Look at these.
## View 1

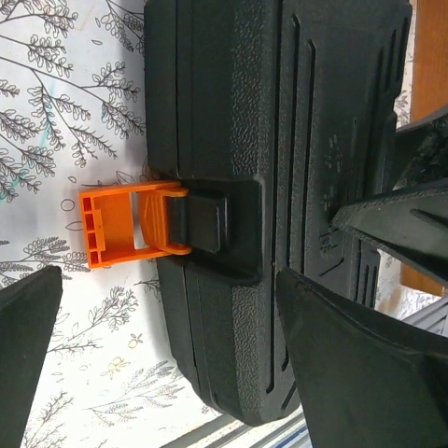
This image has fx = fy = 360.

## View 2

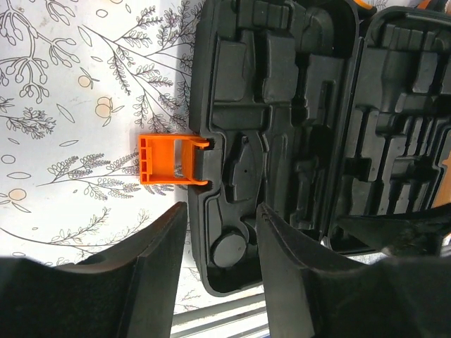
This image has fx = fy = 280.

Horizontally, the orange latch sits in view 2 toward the left.
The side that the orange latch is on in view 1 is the left.
